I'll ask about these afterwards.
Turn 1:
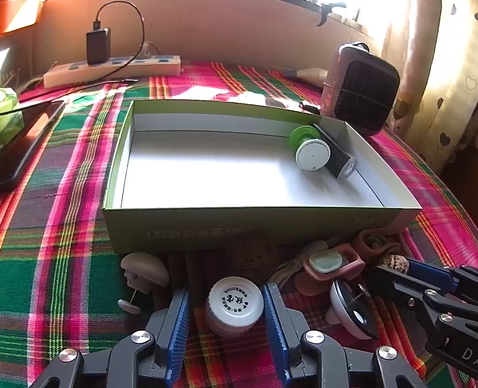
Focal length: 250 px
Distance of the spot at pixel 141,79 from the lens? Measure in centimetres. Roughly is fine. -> 35
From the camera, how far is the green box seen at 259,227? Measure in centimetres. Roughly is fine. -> 13
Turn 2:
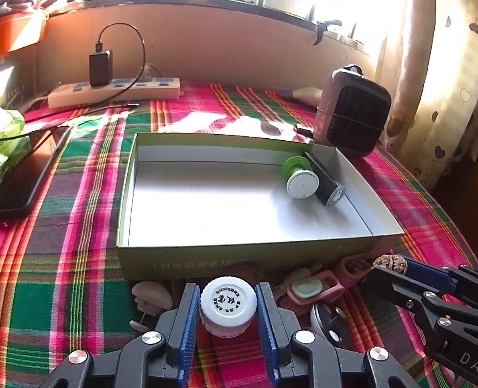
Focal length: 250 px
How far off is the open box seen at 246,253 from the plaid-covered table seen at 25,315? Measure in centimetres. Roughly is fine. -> 16
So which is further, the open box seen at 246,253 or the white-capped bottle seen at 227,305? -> open box
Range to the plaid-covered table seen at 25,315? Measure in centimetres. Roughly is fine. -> 10
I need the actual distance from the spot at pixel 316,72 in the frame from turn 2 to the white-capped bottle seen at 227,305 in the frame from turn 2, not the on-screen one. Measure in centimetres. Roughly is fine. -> 66
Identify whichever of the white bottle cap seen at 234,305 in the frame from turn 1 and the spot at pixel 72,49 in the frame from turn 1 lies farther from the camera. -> spot at pixel 72,49 in the frame from turn 1
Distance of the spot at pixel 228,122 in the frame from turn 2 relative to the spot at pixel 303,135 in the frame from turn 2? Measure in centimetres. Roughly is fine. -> 12
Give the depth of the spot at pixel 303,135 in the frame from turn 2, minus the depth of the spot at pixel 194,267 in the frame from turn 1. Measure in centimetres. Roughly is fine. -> 26
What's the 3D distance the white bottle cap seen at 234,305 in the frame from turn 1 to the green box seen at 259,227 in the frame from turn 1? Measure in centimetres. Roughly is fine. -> 5
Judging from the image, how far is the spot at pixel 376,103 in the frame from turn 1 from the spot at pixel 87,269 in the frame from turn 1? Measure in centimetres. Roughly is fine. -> 40
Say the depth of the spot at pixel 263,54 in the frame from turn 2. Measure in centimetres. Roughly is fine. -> 54
